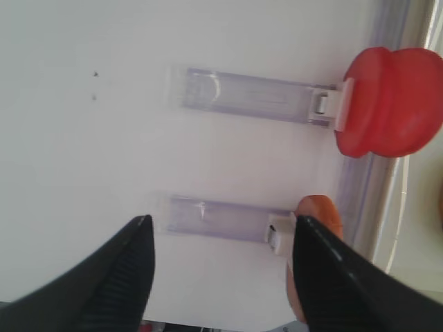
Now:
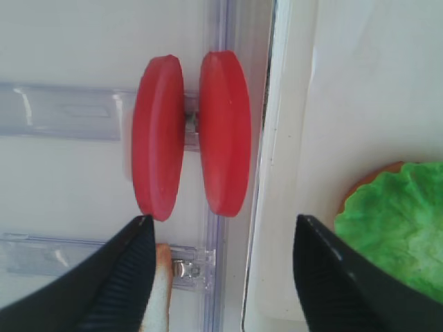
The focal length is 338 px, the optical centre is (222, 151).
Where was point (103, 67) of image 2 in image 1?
[287, 66]
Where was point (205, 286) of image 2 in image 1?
hidden
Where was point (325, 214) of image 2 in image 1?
[433, 187]
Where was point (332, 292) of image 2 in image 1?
on the gripper
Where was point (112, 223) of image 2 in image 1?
[265, 189]
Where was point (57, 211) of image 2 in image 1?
[224, 177]
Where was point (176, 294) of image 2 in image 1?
hidden
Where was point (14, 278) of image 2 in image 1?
[168, 239]
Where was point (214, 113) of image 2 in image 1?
[405, 82]
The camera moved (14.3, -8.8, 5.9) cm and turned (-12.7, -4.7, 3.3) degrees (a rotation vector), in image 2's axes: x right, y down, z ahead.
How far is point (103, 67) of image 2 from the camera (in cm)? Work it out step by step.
Match in image 1: (287, 66)
Lens distortion: small
Corrected for the turn = (287, 66) rotated by (12.7, 4.7, -3.3) degrees = (316, -28)
Disparity in x = 316 - 103 = 213 px
Pixels from centre = 316 - 222 = 94 px
Depth = (focal length * move right - pixels from centre * move ahead) / disparity = (338 * 14.3 - 94 * 5.9) / 213 = (4833.4 - 554.6) / 213 = 4278.8 / 213 = 20.1 cm
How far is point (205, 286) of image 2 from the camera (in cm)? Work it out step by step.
Match in image 1: hidden, so can't triangulate
Estimated depth ≈ 26.1 cm
